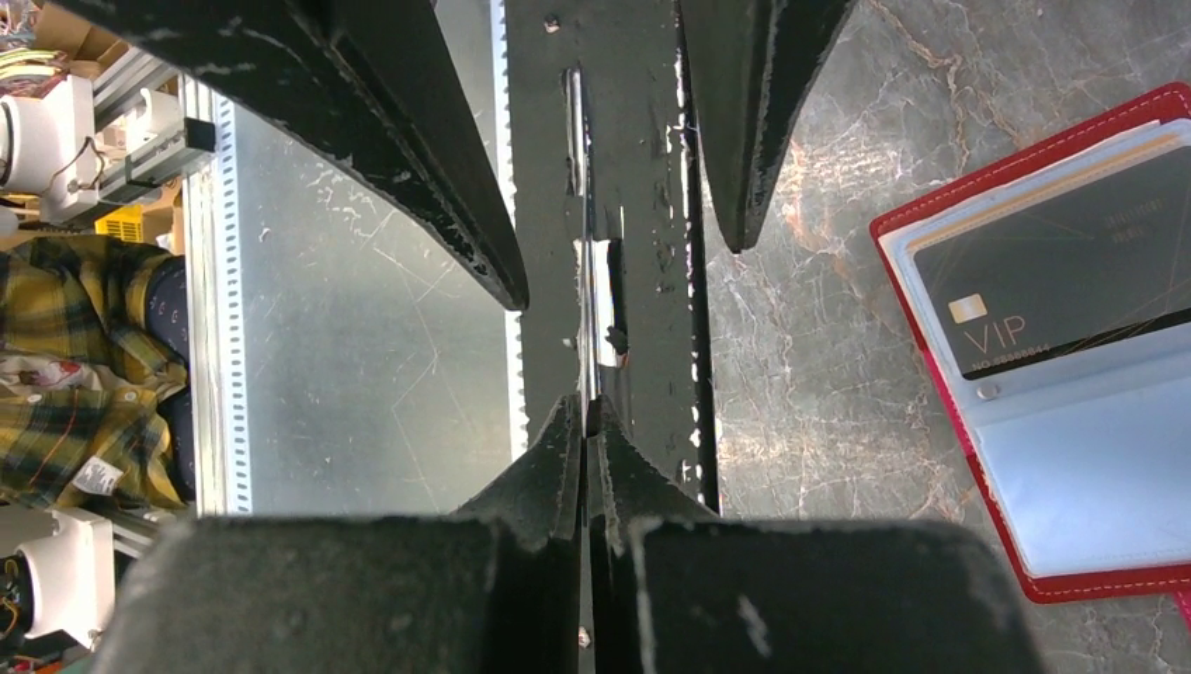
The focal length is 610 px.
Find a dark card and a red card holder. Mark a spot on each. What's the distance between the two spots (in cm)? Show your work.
Dark card: at (1061, 280), depth ~ 21.2 cm
Red card holder: at (936, 202), depth ~ 23.8 cm
Difference across the image ~ 4.4 cm
Depth difference = 23.8 - 21.2 = 2.6 cm
Straight-line distance = sqrt(difference across the image**2 + depth difference**2) = sqrt(4.4**2 + 2.6**2) = 5.1 cm
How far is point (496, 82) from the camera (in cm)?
37.4
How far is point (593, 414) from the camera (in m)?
0.13
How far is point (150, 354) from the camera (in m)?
0.78
